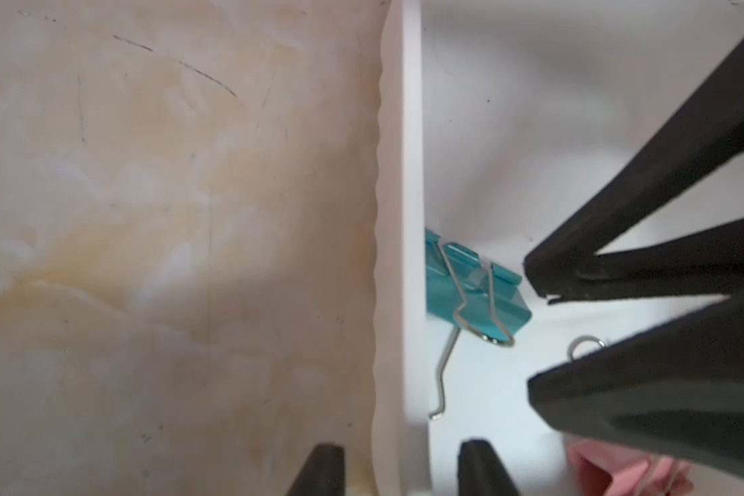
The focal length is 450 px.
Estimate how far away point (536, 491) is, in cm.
15.9
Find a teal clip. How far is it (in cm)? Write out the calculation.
Location: (471, 289)
Endpoints: (453, 324), (484, 259)
Apparent size = sqrt((484 - 453)^2 + (324 - 259)^2) = 72 px
Real size ≈ 2.8 cm
Distance = focal length * real size / apparent size = 450 * 2.8 / 72 = 17.5 cm
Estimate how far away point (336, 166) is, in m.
0.181
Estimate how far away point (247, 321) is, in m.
0.150
